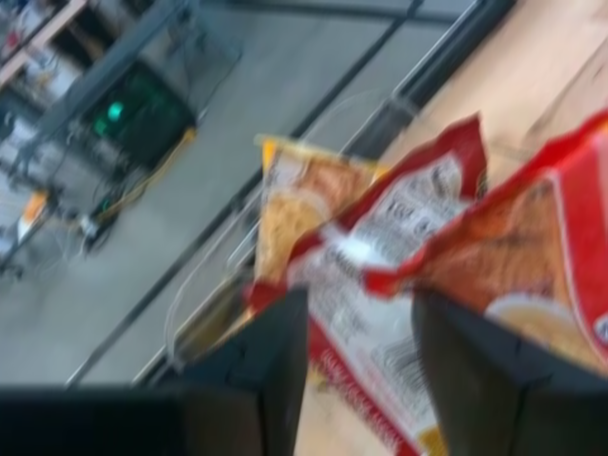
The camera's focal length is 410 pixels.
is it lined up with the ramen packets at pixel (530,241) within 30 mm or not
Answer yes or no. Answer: No.
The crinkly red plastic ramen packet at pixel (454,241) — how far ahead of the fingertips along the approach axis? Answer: 12 mm.
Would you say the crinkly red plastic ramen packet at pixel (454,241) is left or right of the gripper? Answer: Right.
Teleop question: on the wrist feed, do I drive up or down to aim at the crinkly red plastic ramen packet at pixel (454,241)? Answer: Up.
